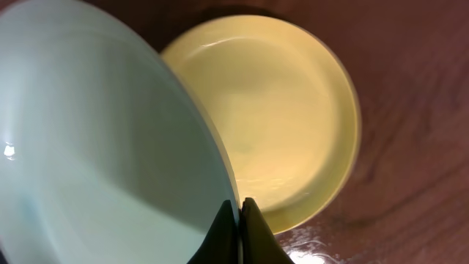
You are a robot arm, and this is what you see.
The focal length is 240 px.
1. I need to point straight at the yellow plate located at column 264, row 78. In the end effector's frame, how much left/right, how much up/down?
2.9cm right, then 2.4cm up
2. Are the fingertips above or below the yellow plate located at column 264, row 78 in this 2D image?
below
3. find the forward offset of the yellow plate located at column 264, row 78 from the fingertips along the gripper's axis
14.8cm
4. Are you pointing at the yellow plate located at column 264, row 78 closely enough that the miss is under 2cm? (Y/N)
N
